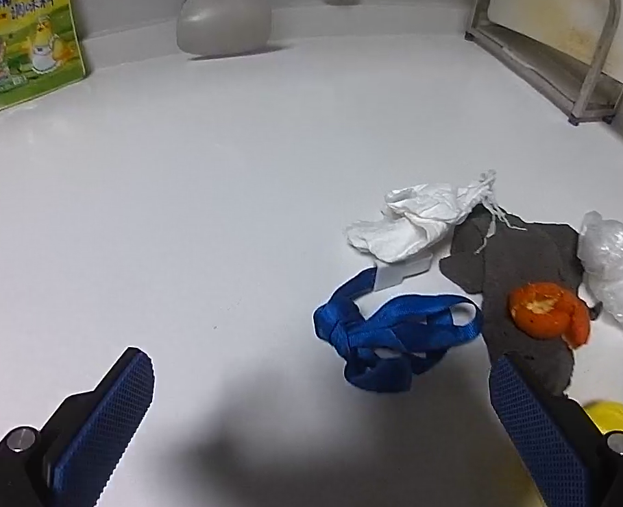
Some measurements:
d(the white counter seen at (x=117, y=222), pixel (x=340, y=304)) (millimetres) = 156
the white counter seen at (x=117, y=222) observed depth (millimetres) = 252
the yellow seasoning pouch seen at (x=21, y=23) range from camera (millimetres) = 307
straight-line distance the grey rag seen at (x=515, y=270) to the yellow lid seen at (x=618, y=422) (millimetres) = 105
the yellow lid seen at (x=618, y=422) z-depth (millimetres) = 162
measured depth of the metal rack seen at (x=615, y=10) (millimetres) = 265
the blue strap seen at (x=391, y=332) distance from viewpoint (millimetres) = 180
